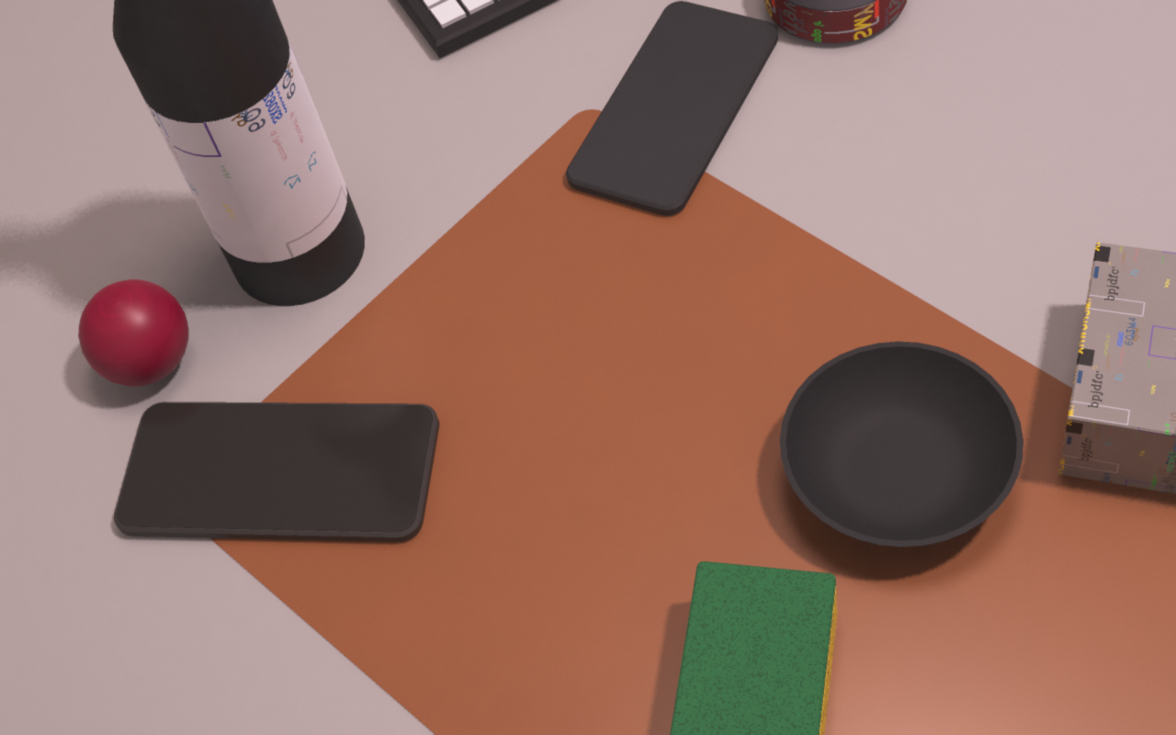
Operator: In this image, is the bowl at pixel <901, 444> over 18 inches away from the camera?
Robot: yes
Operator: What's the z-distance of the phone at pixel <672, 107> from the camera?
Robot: around 38.4 inches
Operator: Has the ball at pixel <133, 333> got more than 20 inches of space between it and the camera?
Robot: yes
